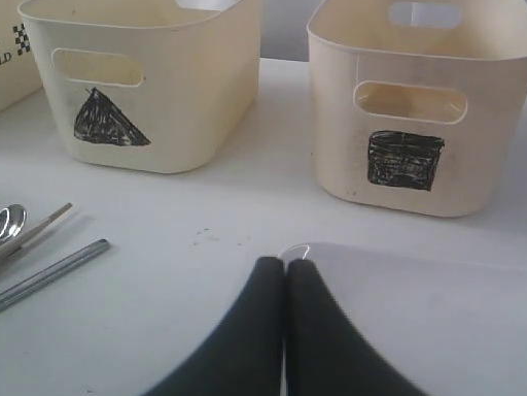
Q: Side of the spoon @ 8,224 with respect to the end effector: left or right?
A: left
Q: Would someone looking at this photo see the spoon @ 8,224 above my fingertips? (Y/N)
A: Y
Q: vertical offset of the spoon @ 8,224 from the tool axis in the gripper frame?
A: 12.0 cm down
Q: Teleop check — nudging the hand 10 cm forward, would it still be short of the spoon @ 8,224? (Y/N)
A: Y
